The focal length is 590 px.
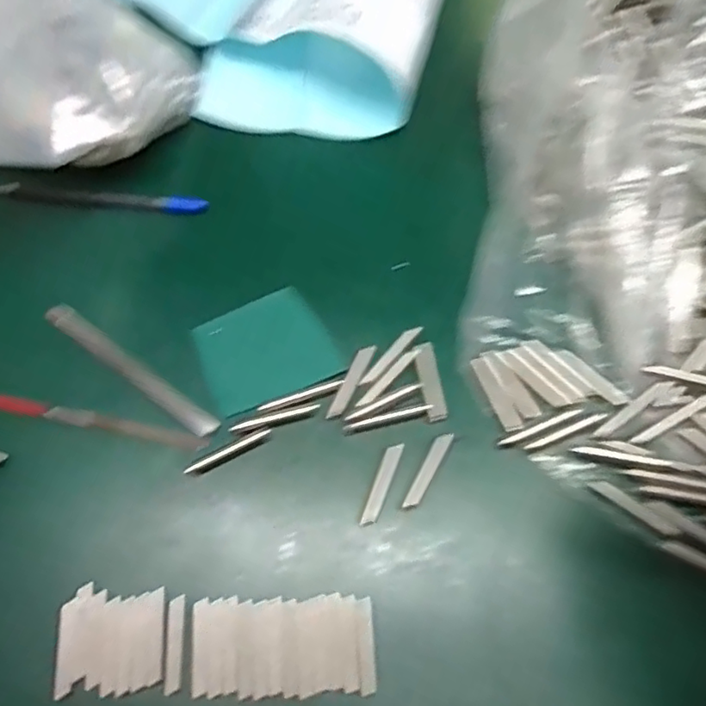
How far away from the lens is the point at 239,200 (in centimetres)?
44.8

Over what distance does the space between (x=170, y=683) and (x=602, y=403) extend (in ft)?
0.956

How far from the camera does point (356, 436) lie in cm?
34.7

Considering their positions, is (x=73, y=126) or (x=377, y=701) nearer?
(x=377, y=701)

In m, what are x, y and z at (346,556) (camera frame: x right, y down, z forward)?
(-0.004, 0.115, 0.318)

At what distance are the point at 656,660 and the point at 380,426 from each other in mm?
194

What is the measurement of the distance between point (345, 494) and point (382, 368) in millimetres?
80

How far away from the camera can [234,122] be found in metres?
0.446

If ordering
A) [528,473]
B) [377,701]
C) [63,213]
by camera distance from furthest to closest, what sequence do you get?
[63,213]
[528,473]
[377,701]

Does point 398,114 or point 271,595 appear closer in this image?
point 271,595

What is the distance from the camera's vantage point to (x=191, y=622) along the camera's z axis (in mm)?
293

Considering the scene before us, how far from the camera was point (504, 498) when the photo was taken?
1.121 feet

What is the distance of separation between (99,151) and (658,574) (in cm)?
41.6

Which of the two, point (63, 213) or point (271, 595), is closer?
point (271, 595)

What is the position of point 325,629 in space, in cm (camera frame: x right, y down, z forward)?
(-1.5, 14.9, 29.6)

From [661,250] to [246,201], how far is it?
26.9 centimetres

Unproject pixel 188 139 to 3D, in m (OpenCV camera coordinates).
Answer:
(-0.122, -0.150, 0.450)

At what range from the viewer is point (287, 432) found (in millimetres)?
347

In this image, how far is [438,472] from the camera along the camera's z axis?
1.116 feet

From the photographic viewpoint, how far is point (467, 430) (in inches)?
13.98

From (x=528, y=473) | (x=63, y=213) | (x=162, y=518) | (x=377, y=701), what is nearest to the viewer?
(x=377, y=701)

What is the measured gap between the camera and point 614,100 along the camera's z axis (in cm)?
40.1

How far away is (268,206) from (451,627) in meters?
0.313
